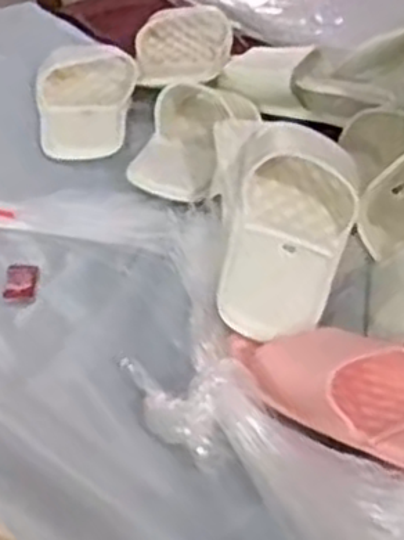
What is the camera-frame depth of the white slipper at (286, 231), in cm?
74.1
